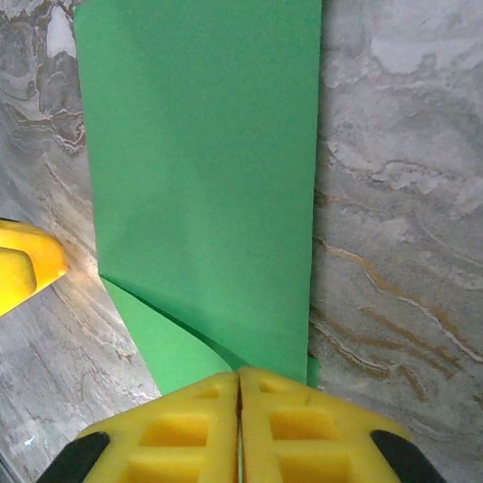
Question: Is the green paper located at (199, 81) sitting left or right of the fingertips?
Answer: left

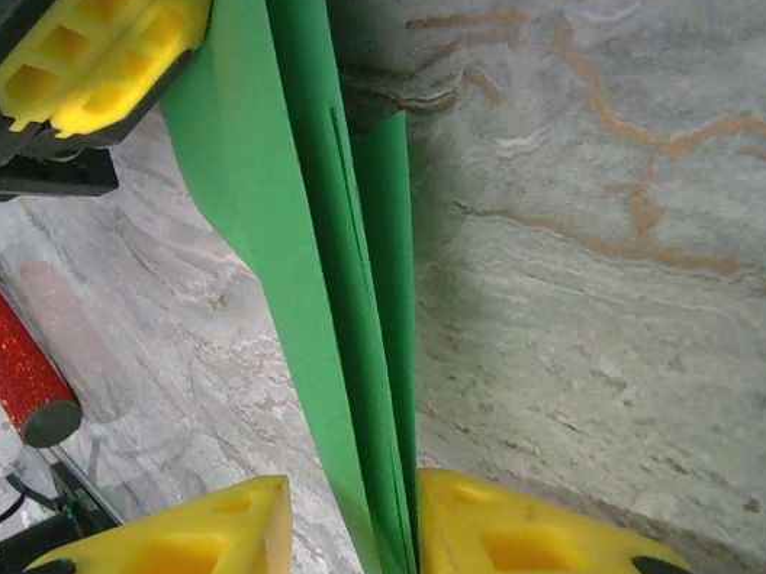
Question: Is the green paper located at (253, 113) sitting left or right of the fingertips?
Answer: left

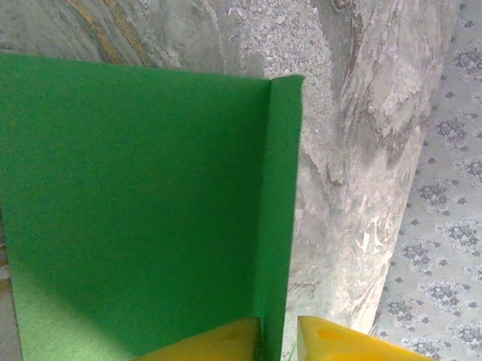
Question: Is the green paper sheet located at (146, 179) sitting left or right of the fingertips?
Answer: left

